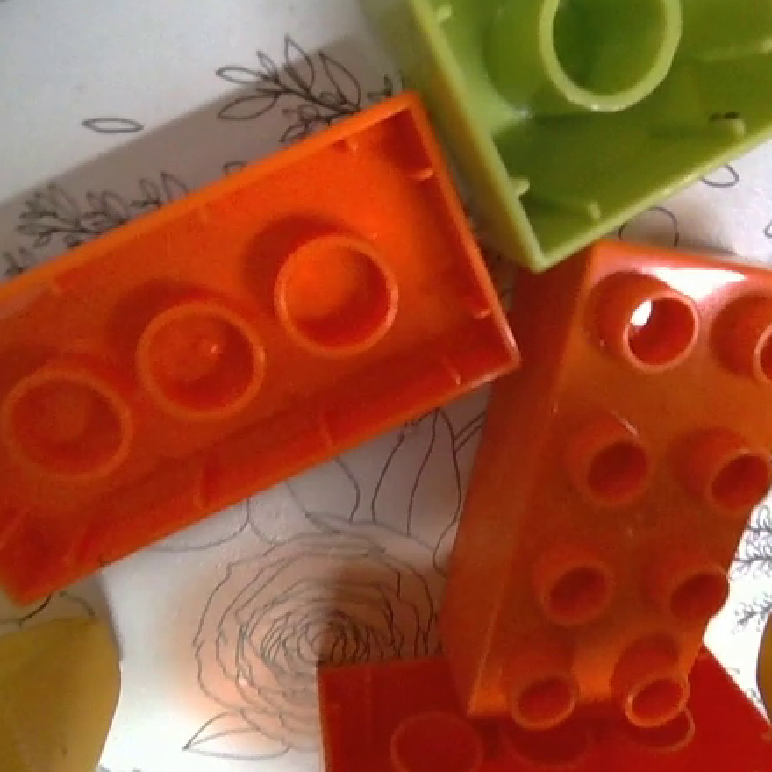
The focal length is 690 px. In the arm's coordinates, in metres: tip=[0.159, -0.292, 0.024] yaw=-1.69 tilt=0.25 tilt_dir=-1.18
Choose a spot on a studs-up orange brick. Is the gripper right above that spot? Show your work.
Studs-up orange brick: pixel (634, 432)
Going straight down, the gripper lands at: (436, 644)
Error right in the image ≈ 0.020 m
Error up in the image ≈ 0.034 m
Image right, in the arm's axes = (cos(yaw), sin(yaw)) = (cos(-1.69), sin(-1.69)) = (-0.119, -0.993)
Image up, in the arm's axes = (-sin(yaw), cos(yaw)) = (0.993, -0.119)
Move = error right × image right + error up × image up = 0.020 × (-0.119, -0.993) + 0.034 × (0.993, -0.119) = (0.031, -0.024) m
Target = tip + move = (0.159, -0.292) + (0.031, -0.024) = (0.190, -0.316) m
Length of the move = √(0.031² + (-0.024)²) = 0.039 m
Lined up (within 0.02 m)? 0.039 ≥ 0.02, so no
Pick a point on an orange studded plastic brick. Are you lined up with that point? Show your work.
Orange studded plastic brick: pixel (404, 753)
Going straight down, the gripper lands at: (436, 644)
Error right in the image ≈ -0.006 m
Error up in the image ≈ -0.013 m
Image right, in the arm's axes = (cos(yaw), sin(yaw)) = (cos(-1.69), sin(-1.69)) = (-0.119, -0.993)
Image up, in the arm's axes = (-sin(yaw), cos(yaw)) = (0.993, -0.119)
Move = error right × image right + error up × image up = -0.006 × (-0.119, -0.993) + (-0.013) × (0.993, -0.119) = (-0.012, 0.008) m
Target = tip + move = (0.159, -0.292) + (-0.012, 0.008) = (0.147, -0.284) m
Length of the move = √((-0.012)² + 0.008²) = 0.014 m
Lined up (within 0.02 m)? 0.014 < 0.02, so yes
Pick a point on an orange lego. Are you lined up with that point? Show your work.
Orange lego: pixel (295, 309)
Going straight down, the gripper lands at: (436, 644)
Error right in the image ≈ -0.015 m
Error up in the image ≈ 0.048 m
Image right, in the arm's axes = (cos(yaw), sin(yaw)) = (cos(-1.69), sin(-1.69)) = (-0.119, -0.993)
Image up, in the arm's axes = (-sin(yaw), cos(yaw)) = (0.993, -0.119)
Move = error right × image right + error up × image up = -0.015 × (-0.119, -0.993) + 0.048 × (0.993, -0.119) = (0.049, 0.009) m
Target = tip + move = (0.159, -0.292) + (0.049, 0.009) = (0.208, -0.283) m
Length of the move = √(0.049² + 0.009²) = 0.050 m
Lined up (within 0.02 m)? 0.050 ≥ 0.02, so no
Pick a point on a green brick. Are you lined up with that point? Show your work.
Green brick: pixel (586, 93)
Going straight down, the gripper lands at: (436, 644)
Error right in the image ≈ 0.012 m
Error up in the image ≈ 0.068 m
Image right, in the arm's axes = (cos(yaw), sin(yaw)) = (cos(-1.69), sin(-1.69)) = (-0.119, -0.993)
Image up, in the arm's axes = (-sin(yaw), cos(yaw)) = (0.993, -0.119)
Move = error right × image right + error up × image up = 0.012 × (-0.119, -0.993) + 0.068 × (0.993, -0.119) = (0.066, -0.020) m
Target = tip + move = (0.159, -0.292) + (0.066, -0.020) = (0.225, -0.312) m
Length of the move = √(0.066² + (-0.020)²) = 0.069 m
Lined up (within 0.02 m)? 0.069 ≥ 0.02, so no
